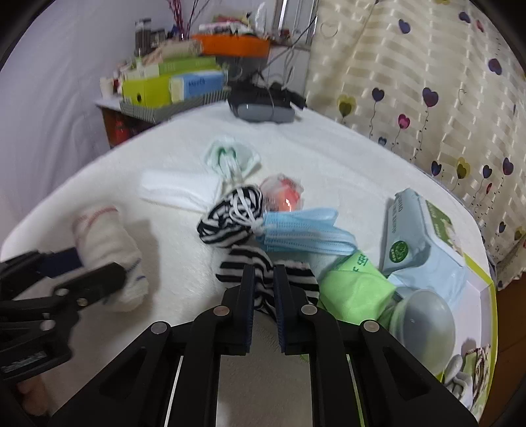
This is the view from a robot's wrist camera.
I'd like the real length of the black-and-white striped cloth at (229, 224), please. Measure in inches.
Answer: ~2.6 inches
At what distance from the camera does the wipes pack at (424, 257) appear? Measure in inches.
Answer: ~5.1 inches
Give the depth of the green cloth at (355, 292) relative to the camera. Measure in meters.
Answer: ~0.138 meters
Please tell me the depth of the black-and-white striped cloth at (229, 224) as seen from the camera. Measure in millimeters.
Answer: ~167 millimeters
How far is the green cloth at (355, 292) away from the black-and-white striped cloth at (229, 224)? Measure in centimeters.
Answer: ~11.6 centimeters
